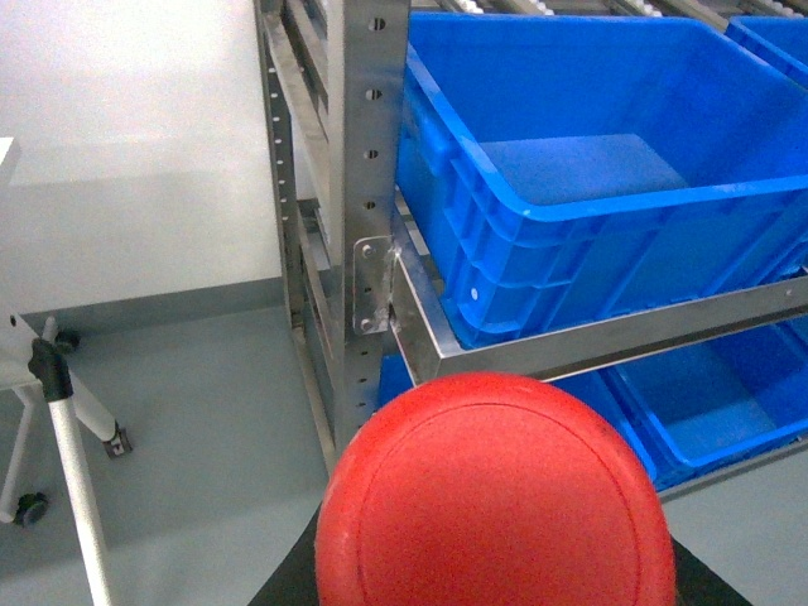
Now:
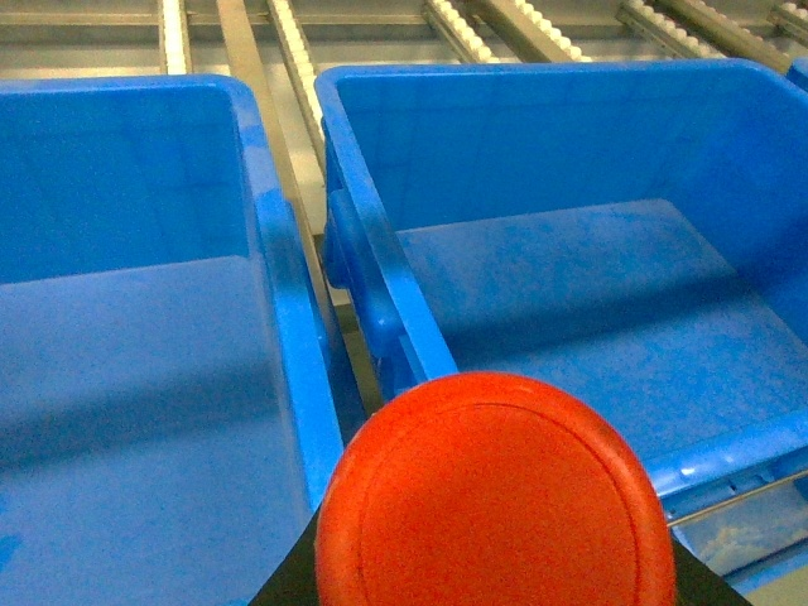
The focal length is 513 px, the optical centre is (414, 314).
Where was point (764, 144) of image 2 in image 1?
[702, 80]
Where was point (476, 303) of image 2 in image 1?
hidden
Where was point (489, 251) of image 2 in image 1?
[500, 162]
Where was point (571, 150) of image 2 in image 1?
[560, 85]
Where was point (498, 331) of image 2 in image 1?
hidden
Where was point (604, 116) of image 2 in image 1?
[584, 58]
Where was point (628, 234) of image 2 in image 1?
[604, 154]
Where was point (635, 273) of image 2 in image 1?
[609, 179]
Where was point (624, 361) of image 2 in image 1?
hidden
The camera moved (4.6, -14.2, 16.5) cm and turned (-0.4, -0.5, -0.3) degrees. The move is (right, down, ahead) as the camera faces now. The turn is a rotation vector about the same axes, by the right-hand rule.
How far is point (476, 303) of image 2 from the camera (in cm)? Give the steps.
In image 1: hidden, so can't triangulate
Depth ≈ 45.6 cm
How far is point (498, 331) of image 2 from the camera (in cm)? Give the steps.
In image 1: hidden, so can't triangulate
Depth ≈ 44.2 cm
